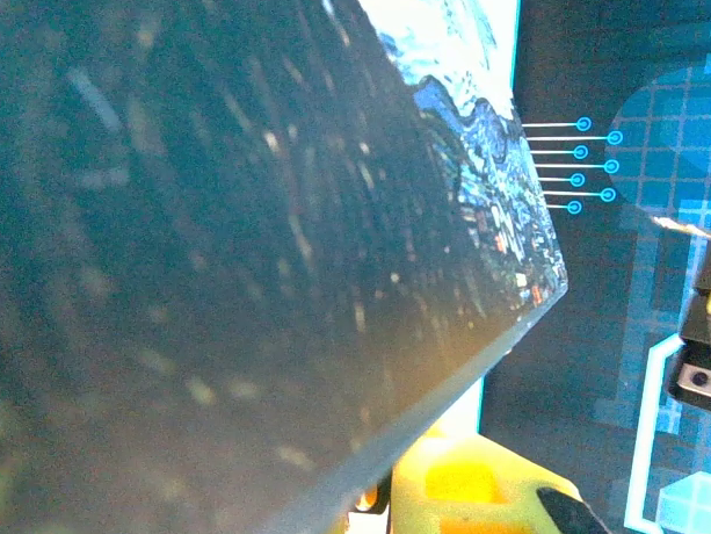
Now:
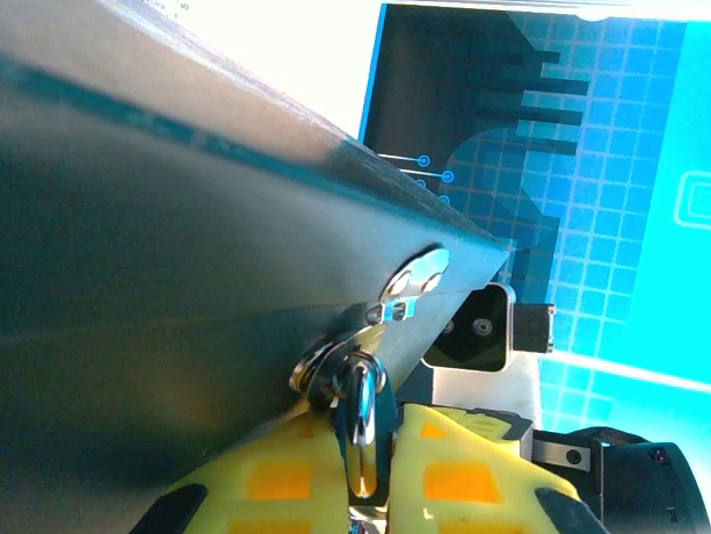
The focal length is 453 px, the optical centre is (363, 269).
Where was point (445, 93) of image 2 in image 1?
[605, 41]
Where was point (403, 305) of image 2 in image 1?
out of view
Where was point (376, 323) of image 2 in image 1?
out of view
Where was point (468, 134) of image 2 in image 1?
[637, 84]
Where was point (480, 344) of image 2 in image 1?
out of view
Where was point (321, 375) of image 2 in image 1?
moved
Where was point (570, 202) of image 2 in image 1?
out of view
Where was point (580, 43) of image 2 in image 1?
out of view
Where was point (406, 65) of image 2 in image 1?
[554, 19]
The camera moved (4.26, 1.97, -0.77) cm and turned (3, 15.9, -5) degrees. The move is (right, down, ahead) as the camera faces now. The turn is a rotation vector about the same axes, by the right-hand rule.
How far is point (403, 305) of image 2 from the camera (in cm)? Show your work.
In image 1: out of view, so can't triangulate
Depth by eye: about 11.3 cm
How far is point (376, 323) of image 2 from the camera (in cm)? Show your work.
In image 1: out of view, so can't triangulate
Depth by eye: about 10.5 cm
